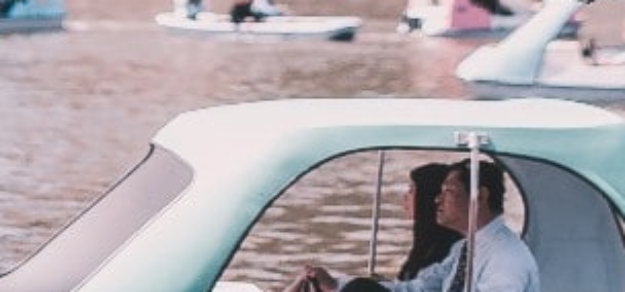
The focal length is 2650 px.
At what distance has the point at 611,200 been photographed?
1227 centimetres

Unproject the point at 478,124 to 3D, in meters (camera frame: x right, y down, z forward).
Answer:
(0.76, -0.10, 12.19)

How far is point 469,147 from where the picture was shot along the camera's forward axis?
1205cm

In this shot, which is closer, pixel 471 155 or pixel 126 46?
pixel 471 155

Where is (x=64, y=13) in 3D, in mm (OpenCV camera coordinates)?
(-4866, -2604, 52230)

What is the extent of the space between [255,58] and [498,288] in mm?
32426

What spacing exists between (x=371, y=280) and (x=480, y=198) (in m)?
0.75

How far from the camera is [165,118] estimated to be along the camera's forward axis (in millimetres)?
33799

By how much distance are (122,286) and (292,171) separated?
3.09 feet

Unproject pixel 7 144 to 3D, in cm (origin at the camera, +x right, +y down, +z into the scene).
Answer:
(-350, -1, 3042)

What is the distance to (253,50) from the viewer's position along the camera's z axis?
152 ft

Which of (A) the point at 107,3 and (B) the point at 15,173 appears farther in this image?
(A) the point at 107,3

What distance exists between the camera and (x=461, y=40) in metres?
49.8

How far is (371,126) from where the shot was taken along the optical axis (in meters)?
12.2

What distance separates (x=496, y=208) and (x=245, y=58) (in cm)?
3228

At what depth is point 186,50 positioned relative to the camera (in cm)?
4654

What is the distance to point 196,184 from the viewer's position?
12.3 meters

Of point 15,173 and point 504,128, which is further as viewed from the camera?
point 15,173

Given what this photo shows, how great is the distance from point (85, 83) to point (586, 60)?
7725 millimetres

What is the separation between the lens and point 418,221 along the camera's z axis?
43.1ft

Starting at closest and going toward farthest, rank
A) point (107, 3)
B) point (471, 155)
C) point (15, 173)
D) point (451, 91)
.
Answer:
point (471, 155) → point (15, 173) → point (451, 91) → point (107, 3)

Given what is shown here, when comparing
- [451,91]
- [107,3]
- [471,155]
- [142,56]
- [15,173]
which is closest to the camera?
[471,155]

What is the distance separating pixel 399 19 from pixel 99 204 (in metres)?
45.4
